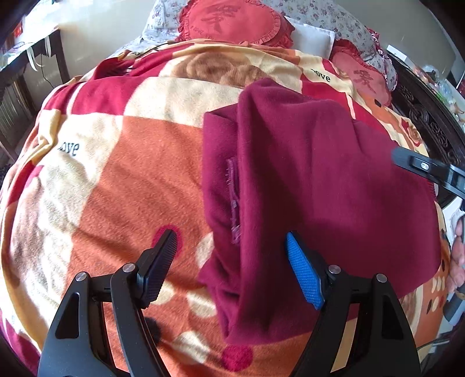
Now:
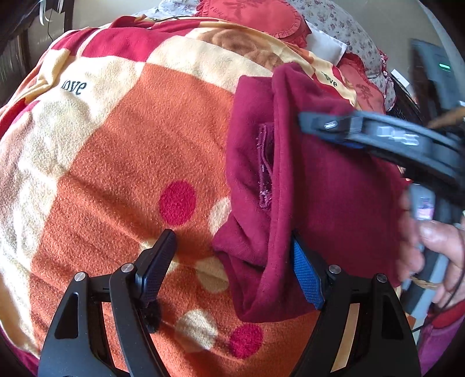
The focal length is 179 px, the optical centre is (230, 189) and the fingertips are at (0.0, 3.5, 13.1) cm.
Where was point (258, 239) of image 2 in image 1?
[234, 273]
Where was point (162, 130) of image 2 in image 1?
[146, 180]
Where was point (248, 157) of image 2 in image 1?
[221, 196]
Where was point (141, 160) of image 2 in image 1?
[132, 211]
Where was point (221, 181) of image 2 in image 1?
[204, 219]
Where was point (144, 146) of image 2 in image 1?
[133, 199]
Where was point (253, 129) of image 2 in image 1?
[223, 165]
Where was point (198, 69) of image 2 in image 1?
[169, 112]
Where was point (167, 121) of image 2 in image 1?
[150, 170]
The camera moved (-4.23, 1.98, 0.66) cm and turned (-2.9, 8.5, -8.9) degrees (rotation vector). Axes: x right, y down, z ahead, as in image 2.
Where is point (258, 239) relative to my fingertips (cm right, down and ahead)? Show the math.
Same point in image 1: (234, 273)
Lens distortion: small
Corrected for the turn = (234, 273) rotated by (2.9, -8.5, 8.9) degrees = (195, 261)
Shift in x = 195 − 258 = -63 px
Pixels from centre = 195 − 230 = -35 px
Depth = (focal length × move right − pixels from centre × move ahead) ÷ shift = (179 × (-4.23) − (-35) × 0.66) ÷ (-63) = (-757.17 − (-23.1)) ÷ (-63) = -734.07 ÷ (-63) = 11.7 cm
Right of the camera = (x − centre x) × depth ÷ focal length = (258 − 230) × 11.7 ÷ 179 = 1.8 cm
Down from the camera = (y − centre y) × depth ÷ focal length = (239 − 189) × 11.7 ÷ 179 = 3.3 cm
From the fingertips = (right, down, depth) − fingertips = (1.8, 3.3, 11.7) − (0.0, 3.5, 13.1) = (1.8, -0.2, -1.4) cm
Between the fingers? yes
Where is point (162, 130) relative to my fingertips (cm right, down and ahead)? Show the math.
Same point in image 1: (146, 180)
Lens distortion: small
Corrected for the turn = (146, 180) rotated by (2.9, -8.5, 8.9) degrees = (114, 153)
Shift in x = 114 − 162 = -48 px
Pixels from centre = 114 − 230 = -116 px
Depth = (focal length × move right − pixels from centre × move ahead) ÷ shift = (179 × (-4.23) − (-116) × 0.66) ÷ (-48) = (-757.17 − (-76.56)) ÷ (-48) = -680.61 ÷ (-48) = 14.2 cm
Right of the camera ≈ -6.0 cm
Down from the camera ≈ -5.2 cm
From the fingertips = (right, down, depth) − fingertips = (-6.0, -5.2, 14.2) − (0.0, 3.5, 13.1) = (-6.0, -8.7, 1.1) cm
Between the fingers? no
